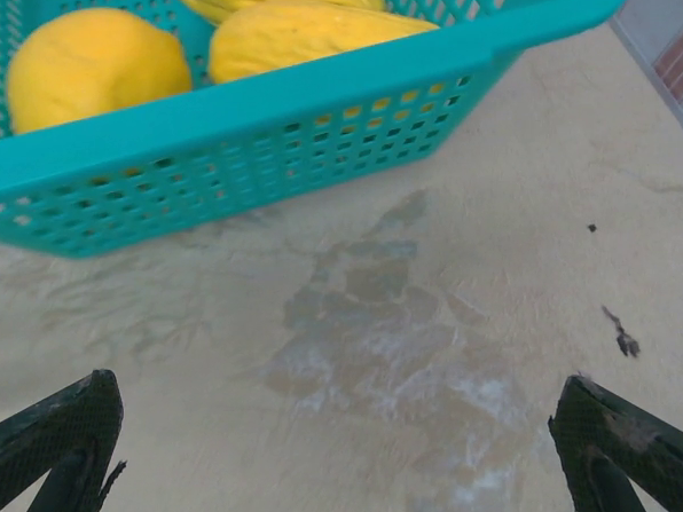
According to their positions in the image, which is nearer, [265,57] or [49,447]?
[49,447]

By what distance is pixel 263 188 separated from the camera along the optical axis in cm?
19.1

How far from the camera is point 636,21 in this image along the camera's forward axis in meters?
0.318

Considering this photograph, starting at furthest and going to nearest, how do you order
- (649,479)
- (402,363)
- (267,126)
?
(402,363)
(267,126)
(649,479)

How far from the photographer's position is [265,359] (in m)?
0.189

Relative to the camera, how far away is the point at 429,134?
0.201 m

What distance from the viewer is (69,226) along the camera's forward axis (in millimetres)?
165

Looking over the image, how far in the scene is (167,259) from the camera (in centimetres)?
20.8

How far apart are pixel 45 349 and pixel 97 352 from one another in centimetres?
2.3

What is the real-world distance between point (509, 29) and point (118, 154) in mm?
108

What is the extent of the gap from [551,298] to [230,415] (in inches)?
5.76

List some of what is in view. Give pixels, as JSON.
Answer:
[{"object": "basket", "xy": [259, 134]}]

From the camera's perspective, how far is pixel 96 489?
85 millimetres

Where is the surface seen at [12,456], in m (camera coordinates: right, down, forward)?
(-0.046, 0.028, 0.063)

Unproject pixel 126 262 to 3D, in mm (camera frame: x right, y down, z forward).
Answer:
(-100, 3, 207)

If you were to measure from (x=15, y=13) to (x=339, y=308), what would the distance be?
25.2 centimetres

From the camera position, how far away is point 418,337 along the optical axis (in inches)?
7.64

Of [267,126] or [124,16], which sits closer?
[267,126]
